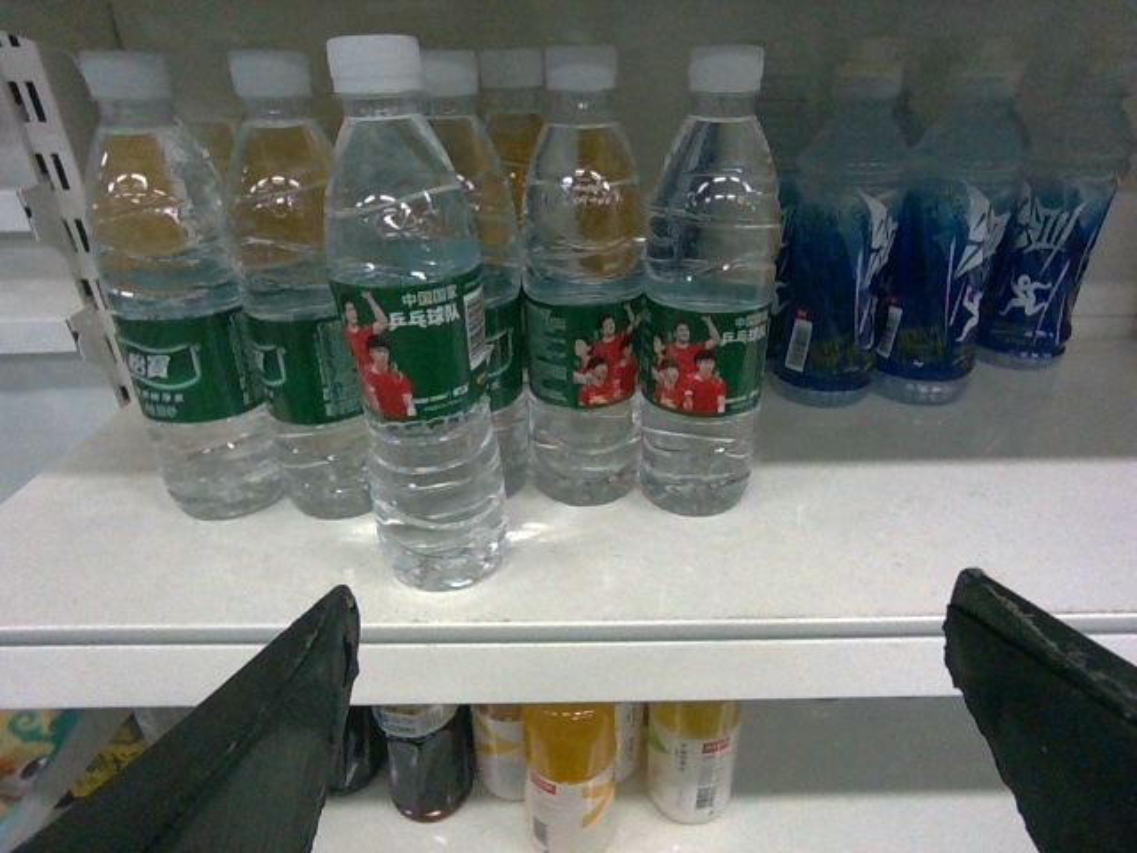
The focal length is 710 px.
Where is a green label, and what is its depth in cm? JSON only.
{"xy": [190, 365], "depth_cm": 34.0}
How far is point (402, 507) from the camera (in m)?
0.312
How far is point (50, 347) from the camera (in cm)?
57.1
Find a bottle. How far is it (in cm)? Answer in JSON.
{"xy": [155, 208], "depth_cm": 31.3}
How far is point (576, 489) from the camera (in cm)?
39.2
